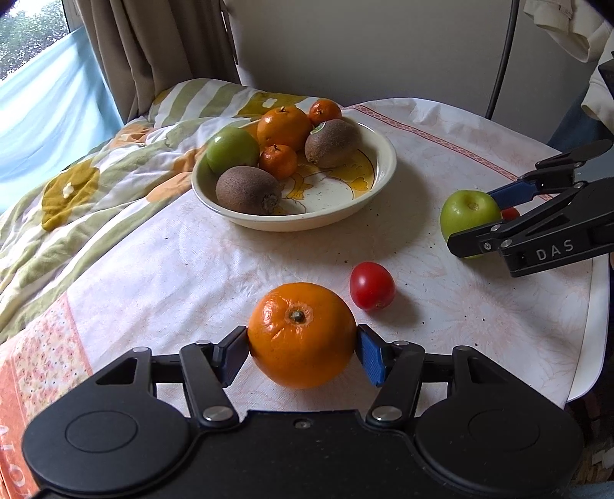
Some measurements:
what is distance between pixel (484, 190) and pixel (385, 299)
(Unit: m) A rough figure will do.
Close to 0.20 m.
Need to know how much deeper pixel (76, 129) is than pixel (244, 263). (Unit: m) A rough figure will do.
My estimate is 0.67 m.
What's the straight distance from pixel (76, 129) over to pixel (377, 91) (m)? A rough figure will do.
Best guess: 1.31 m.
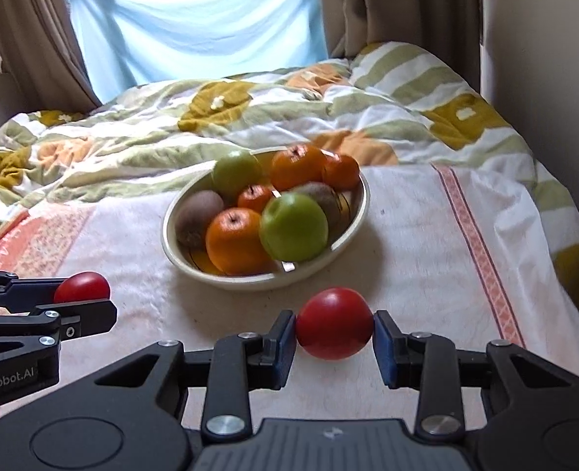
what is distance between pixel (541, 42) and pixel (22, 253)
(Unit: m) A rough figure will do.
Close to 1.26 m.
Need to know how much deeper pixel (217, 117) is than pixel (334, 186). (Unit: m) A rough figure will do.
My estimate is 0.65 m.
What's the straight distance from pixel (334, 186) over to pixel (115, 343) (m)? A rough figure will do.
Best guess: 0.24 m.
